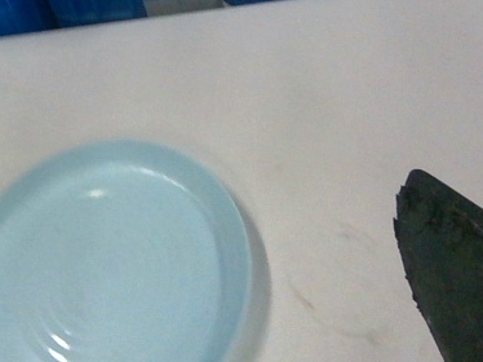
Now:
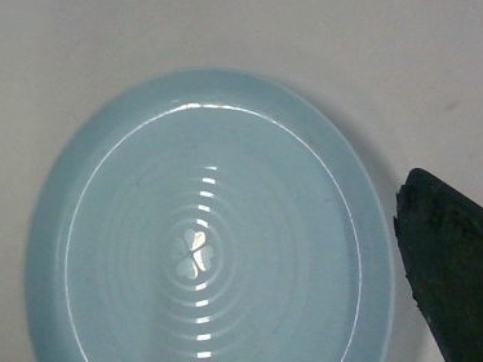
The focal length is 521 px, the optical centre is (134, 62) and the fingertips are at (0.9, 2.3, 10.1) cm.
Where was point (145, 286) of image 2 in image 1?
[56, 306]
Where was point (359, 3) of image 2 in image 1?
[221, 109]
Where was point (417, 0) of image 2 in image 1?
[257, 108]
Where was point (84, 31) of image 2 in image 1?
[9, 121]
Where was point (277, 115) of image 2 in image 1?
[170, 174]
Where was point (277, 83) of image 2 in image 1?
[172, 150]
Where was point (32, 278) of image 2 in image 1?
out of view
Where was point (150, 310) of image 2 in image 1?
[58, 325]
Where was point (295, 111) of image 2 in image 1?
[184, 170]
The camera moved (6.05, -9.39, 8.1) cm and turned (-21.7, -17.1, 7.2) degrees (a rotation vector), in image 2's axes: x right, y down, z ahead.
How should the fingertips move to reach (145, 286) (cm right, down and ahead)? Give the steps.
Match in image 1: (56, 306)
Lens distortion: small
Without the rotation = (56, 306) rotated by (21.7, 17.1, -7.2) degrees = (231, 91)
Shift in y = 91 − 286 = -195 px
Pixels from centre = 91 − 62 = 29 px
Depth = (focal length × move down − pixels from centre × move ahead) / shift = (521 × (-9.39) − 29 × 8.1) / (-195) = (-4892.19 − 234.9) / (-195) = -5127.09 / (-195) = 26.3 cm
Right of the camera = (x − centre x) × depth / focal length = (145 − 134) × 26.3 / 521 = 0.6 cm
Down from the camera = (y − centre y) × depth / focal length = (286 − 62) × 26.3 / 521 = 11.3 cm
Offset = (right, down, depth) − fingertips = (0.6, 11.3, 26.3) − (0.9, 2.3, 10.1) = (-0.3, 9.0, 16.2) cm
Between the fingers? no
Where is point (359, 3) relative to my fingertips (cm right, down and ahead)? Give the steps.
Match in image 1: (221, 109)
Lens distortion: small
Without the rotation = (221, 109) rotated by (21.7, 17.1, -7.2) degrees = (397, -124)
Shift in y = -124 − 3 = -127 px
Pixels from centre = -124 − 62 = -186 px
Depth = (focal length × move down − pixels from centre × move ahead) / shift = (521 × (-9.39) − (-186) × 8.1) / (-127) = (-4892.19 − (-1506.6)) / (-127) = -3385.59 / (-127) = 26.7 cm
Right of the camera = (x − centre x) × depth / focal length = (359 − 134) × 26.7 / 521 = 11.5 cm
Down from the camera = (y − centre y) × depth / focal length = (3 − 62) × 26.7 / 521 = -3.0 cm
Offset = (right, down, depth) − fingertips = (11.5, -3.0, 26.7) − (0.9, 2.3, 10.1) = (10.6, -5.3, 16.6) cm
Between the fingers? no
